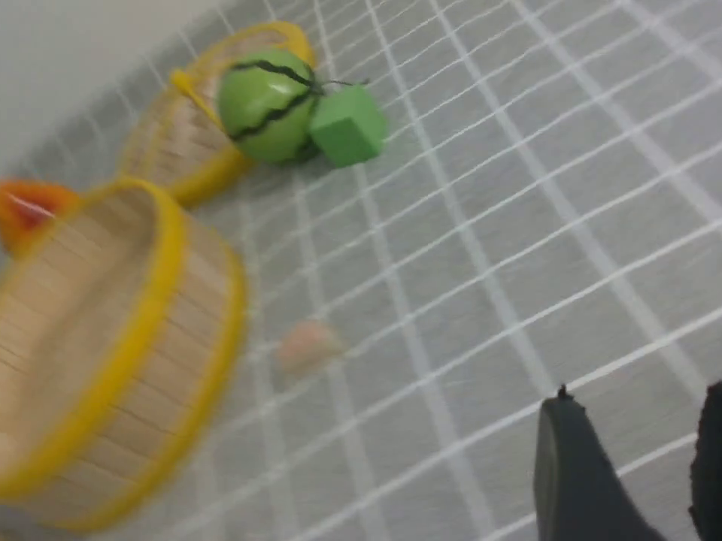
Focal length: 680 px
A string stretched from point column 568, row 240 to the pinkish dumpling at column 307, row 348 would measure 16.3 centimetres.
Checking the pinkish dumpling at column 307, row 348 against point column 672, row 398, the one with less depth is point column 672, row 398.
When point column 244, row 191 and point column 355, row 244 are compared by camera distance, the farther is point column 244, row 191.
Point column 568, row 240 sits 31.1 centimetres from the camera.
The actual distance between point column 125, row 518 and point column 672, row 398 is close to 31.8 centimetres.
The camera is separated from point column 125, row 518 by 40.7 centimetres.
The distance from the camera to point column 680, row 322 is 25.3 centimetres.
